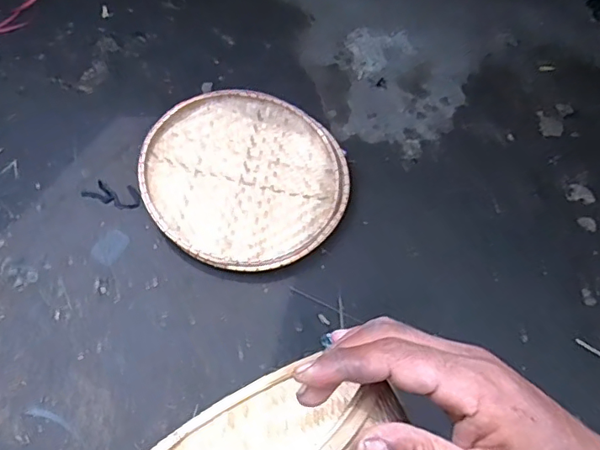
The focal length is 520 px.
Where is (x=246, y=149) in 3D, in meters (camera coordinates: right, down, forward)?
(-0.165, -0.226, 1.543)

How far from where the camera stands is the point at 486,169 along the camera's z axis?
1608 millimetres

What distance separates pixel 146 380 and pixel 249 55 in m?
1.044

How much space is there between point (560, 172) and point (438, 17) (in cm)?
61.9

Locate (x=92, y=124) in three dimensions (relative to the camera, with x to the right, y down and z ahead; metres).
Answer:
(-0.642, -0.312, 1.540)

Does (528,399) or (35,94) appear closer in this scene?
(528,399)

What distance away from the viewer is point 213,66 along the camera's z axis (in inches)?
65.07

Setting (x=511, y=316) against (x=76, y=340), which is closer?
(x=76, y=340)

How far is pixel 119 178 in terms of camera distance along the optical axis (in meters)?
1.472

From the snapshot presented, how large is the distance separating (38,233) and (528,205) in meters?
1.383

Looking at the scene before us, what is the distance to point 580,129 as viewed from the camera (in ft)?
5.635

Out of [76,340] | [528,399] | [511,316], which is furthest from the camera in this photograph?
[511,316]

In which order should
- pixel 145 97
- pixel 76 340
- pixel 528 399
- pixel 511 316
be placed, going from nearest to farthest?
1. pixel 528 399
2. pixel 76 340
3. pixel 511 316
4. pixel 145 97

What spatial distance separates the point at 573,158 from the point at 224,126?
103.3 centimetres

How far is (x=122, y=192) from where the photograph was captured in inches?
57.48

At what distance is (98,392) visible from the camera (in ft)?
4.089

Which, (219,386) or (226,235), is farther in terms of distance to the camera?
(226,235)

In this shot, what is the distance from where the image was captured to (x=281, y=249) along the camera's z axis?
1420 mm

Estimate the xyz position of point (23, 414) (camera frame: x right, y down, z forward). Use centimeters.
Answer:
(-66.7, 45.7, 119.7)

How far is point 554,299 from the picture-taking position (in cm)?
148.0

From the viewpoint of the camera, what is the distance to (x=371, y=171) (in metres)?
1.562

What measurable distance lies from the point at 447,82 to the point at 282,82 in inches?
20.49

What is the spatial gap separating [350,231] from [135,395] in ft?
2.328
